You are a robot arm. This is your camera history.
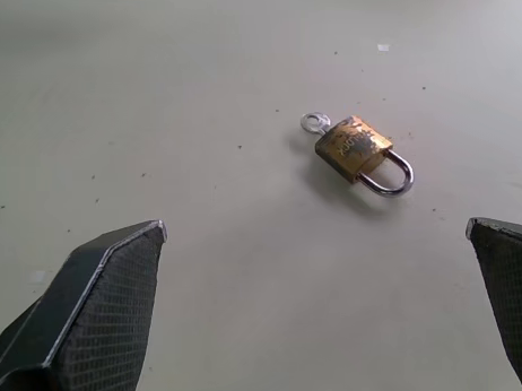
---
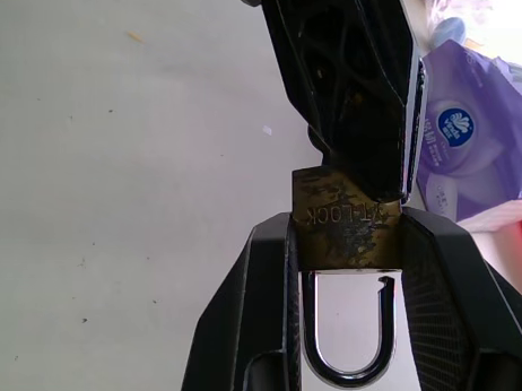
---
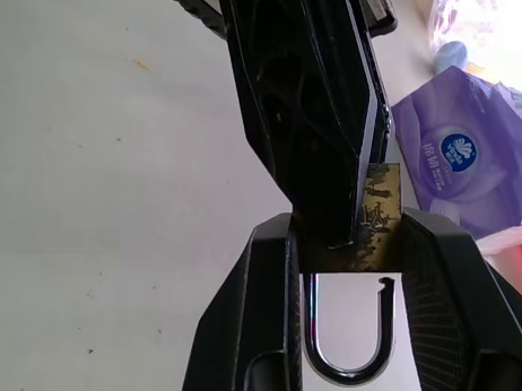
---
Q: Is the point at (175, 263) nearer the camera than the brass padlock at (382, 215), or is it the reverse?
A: the brass padlock at (382, 215)
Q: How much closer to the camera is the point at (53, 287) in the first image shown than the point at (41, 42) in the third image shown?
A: 5.1 inches
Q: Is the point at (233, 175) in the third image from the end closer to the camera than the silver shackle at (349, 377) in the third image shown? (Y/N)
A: N
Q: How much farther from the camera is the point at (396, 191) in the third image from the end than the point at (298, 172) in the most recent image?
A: 3.4 inches
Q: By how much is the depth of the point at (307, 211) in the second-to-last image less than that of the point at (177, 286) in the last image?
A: 3.6 inches
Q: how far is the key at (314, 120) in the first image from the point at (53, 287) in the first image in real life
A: 6.3 inches
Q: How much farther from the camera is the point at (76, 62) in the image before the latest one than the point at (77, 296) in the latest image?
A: 1.4 inches
